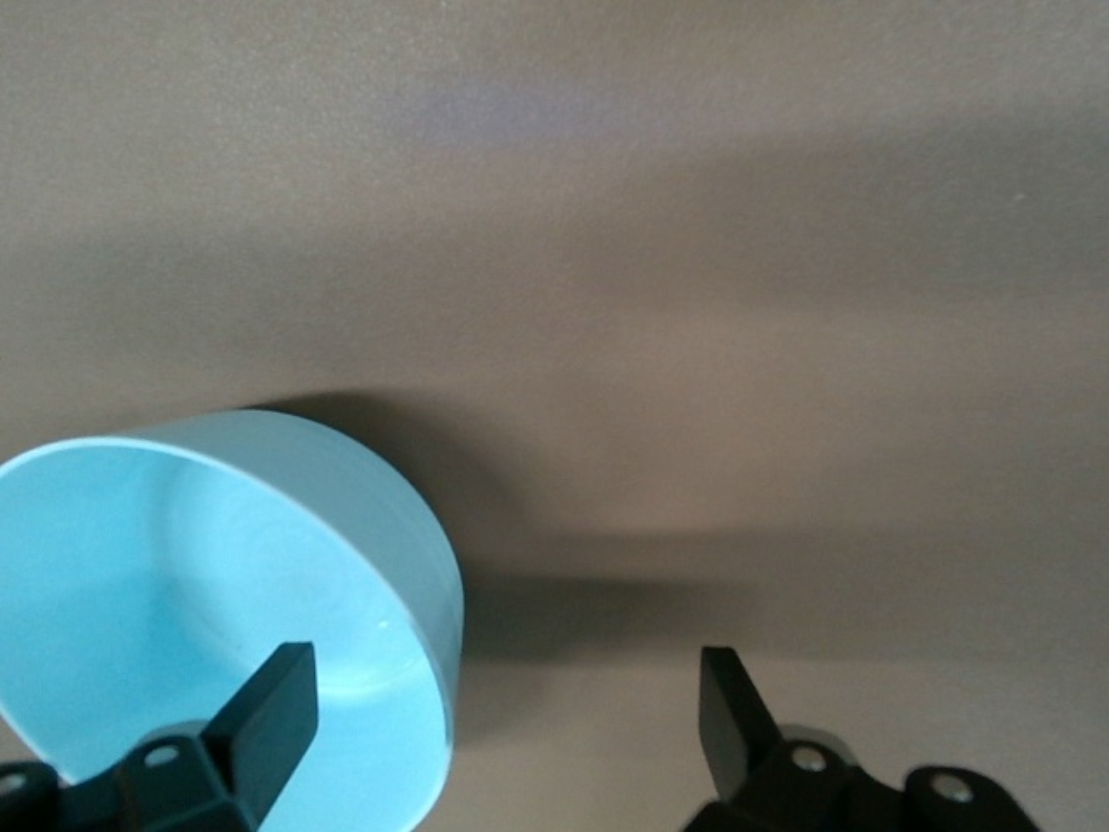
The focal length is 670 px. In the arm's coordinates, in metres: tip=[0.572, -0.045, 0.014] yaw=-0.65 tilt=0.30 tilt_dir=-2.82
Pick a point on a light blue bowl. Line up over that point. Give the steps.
Light blue bowl: at (175, 550)
Going straight down, the gripper lands at: (529, 616)
Offset right in the image ≈ -0.103 m
Offset up in the image ≈ 0.011 m
Image right, in the arm's axes = (cos(yaw), sin(yaw)) = (cos(-0.65), sin(-0.65)) = (0.796, -0.605)
Image up, in the arm's axes = (-sin(yaw), cos(yaw)) = (0.605, 0.796)
Move = offset right × image right + offset up × image up = -0.103 × (0.796, -0.605) + 0.011 × (0.605, 0.796) = (-0.075, 0.071) m
Goal = tip + move = (0.572, -0.045) + (-0.075, 0.071) = (0.497, 0.026) m
Length of the move = √((-0.075)² + 0.071²) = 0.103 m
Already lined up (within 0.02 m)? 0.103 ≥ 0.02, so no
